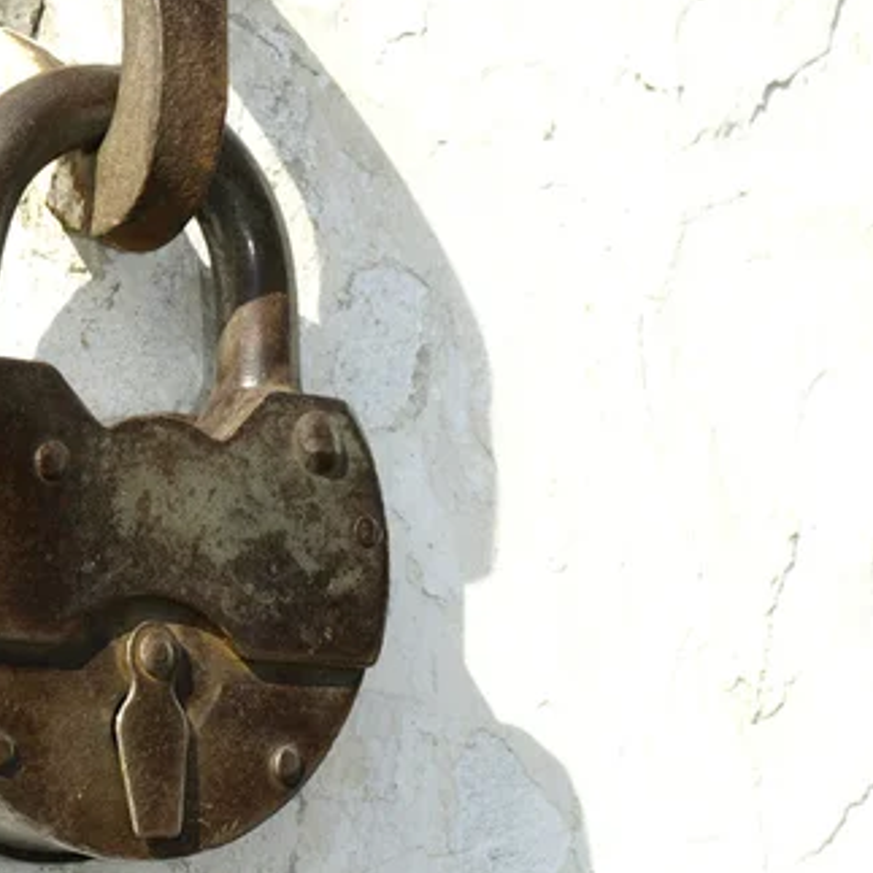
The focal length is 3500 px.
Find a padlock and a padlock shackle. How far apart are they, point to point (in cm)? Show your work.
Padlock: at (90, 544), depth ≈ 48.7 cm
Padlock shackle: at (1, 190), depth ≈ 49.9 cm
Offset in the image plane ≈ 5.2 cm
Depth offset = 49.9 − 48.7 = 1.2 cm
Straight-line distance = √(offset in the image plane² + depth offset²) = √(5.2² + 1.2²) = 5.3 cm
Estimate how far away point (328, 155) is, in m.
0.58
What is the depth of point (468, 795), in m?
0.57
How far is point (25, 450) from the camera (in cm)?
48.1
